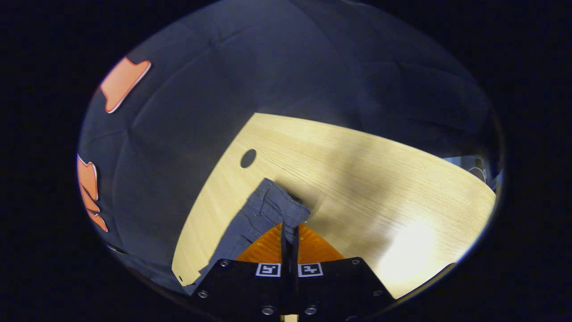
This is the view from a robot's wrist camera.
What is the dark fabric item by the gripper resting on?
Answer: The dark fabric item is resting on the wooden table.
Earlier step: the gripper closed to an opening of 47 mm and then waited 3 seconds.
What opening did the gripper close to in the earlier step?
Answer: The gripper closed to an opening of 47 mm.
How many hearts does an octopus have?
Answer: An octopus has three hearts.
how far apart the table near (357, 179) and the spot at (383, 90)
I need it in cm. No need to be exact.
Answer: Around 52cm.
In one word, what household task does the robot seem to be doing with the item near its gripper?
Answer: Folding
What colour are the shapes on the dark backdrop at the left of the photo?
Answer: Orange
